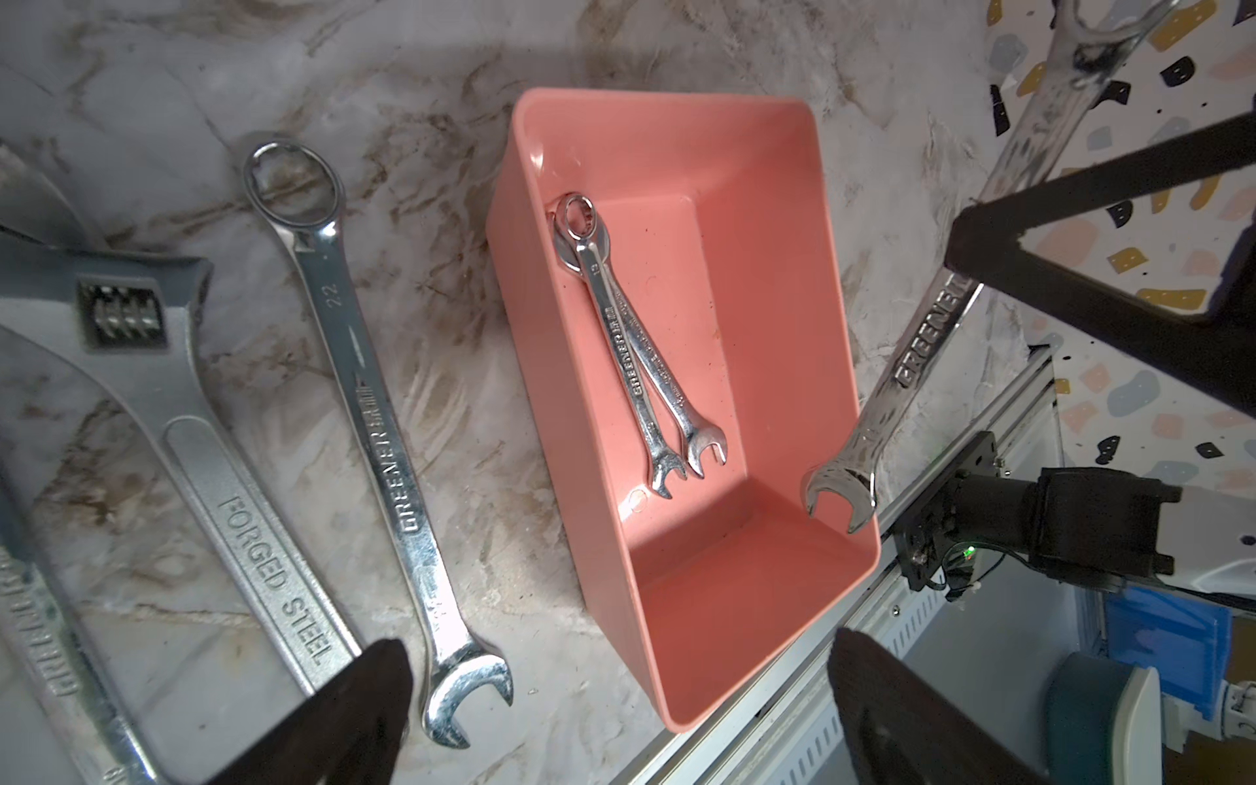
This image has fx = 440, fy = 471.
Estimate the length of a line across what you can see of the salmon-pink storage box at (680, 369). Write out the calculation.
Physical span ≈ 22.9 cm
Edge pixels: (638, 93), (730, 693)
Apparent span = sqrt((730 - 638)^2 + (693 - 93)^2) = 607 px
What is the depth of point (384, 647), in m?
0.090
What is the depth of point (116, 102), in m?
0.152
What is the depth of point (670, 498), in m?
0.271
